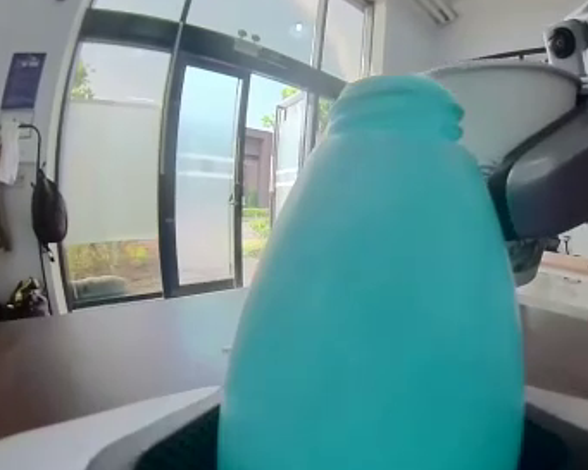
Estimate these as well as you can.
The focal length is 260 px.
From the lens, point (207, 312) is about 0.5 m away.
From point (176, 283) to point (187, 179) it is 1.0 m.
Point (137, 257) is at a depth of 2.3 m.
The estimated depth of point (187, 179) from the camera is 2.4 m.
In this image, the depth of point (176, 283) is roughly 2.5 m.
